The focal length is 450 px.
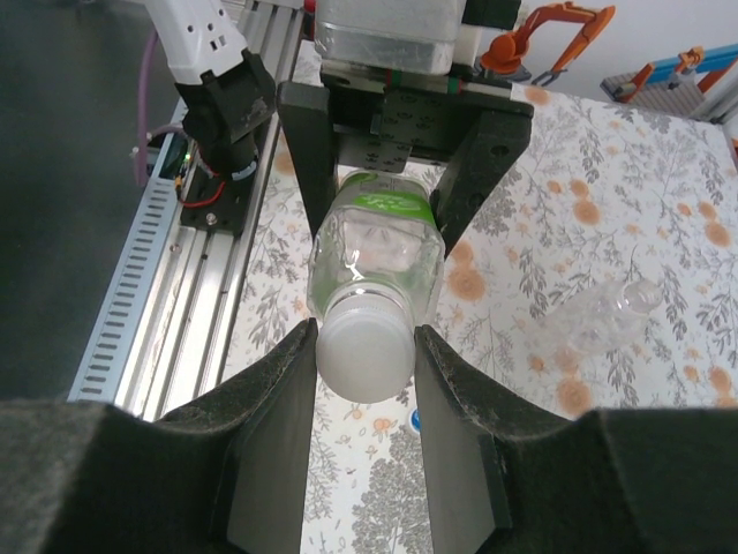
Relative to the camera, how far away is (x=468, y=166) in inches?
7.75

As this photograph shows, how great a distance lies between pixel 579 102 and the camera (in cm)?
72.1

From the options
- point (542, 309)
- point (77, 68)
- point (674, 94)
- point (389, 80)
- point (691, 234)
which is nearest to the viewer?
point (389, 80)

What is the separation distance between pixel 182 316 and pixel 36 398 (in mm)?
145

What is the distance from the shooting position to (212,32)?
39.9cm

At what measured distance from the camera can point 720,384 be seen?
539mm

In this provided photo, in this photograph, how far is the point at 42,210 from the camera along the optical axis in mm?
494

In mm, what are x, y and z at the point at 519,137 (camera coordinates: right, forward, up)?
(59, 179, 54)

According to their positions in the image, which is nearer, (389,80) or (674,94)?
(389,80)

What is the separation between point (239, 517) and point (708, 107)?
1.012m

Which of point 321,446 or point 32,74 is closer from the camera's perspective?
point 321,446

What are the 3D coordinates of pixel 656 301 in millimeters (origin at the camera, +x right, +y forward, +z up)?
(242, 381, -22)

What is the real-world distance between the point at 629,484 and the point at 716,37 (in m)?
0.918

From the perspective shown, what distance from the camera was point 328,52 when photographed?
133mm

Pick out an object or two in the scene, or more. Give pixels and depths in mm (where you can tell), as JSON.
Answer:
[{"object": "blue cap", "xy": [413, 421]}, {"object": "whitish cap", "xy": [364, 346], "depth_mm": 139}]

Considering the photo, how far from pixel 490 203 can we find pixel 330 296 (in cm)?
47.3

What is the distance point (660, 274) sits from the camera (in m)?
0.596

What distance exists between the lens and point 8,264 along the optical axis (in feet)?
1.519
